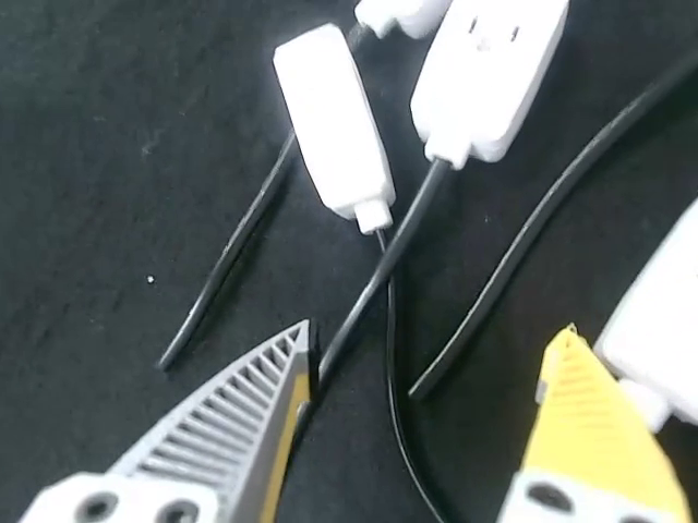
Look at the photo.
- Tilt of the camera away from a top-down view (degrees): 20 degrees
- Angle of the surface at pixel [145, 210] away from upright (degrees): 90 degrees
